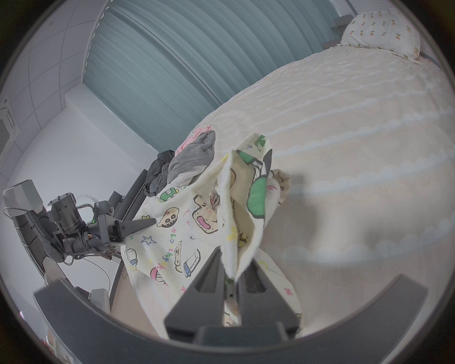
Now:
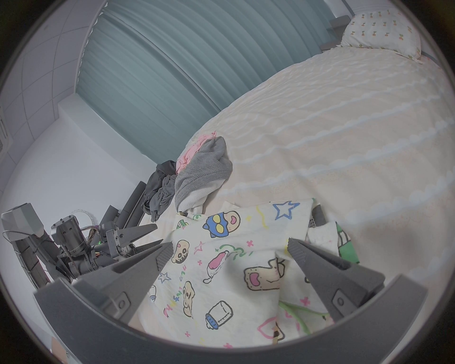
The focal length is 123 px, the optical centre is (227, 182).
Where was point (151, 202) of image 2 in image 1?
[151, 185]
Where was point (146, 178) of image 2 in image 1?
[148, 166]
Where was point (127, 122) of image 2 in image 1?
[133, 112]
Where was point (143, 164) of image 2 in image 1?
[148, 153]
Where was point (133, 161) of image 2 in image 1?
[137, 150]
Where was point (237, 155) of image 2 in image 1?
[219, 146]
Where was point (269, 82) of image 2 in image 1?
[266, 79]
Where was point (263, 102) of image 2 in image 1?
[253, 99]
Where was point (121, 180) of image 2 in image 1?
[125, 168]
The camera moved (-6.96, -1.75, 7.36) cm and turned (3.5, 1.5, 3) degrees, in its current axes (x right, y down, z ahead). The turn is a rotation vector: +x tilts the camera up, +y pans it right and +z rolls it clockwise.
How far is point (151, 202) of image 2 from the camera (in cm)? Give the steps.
Same point in image 1: (151, 185)
Lens distortion: too large to triangulate
Estimated depth ≈ 47.4 cm
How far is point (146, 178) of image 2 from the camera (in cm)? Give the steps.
Same point in image 1: (148, 166)
Lens distortion: too large to triangulate
Estimated depth ≈ 208.5 cm
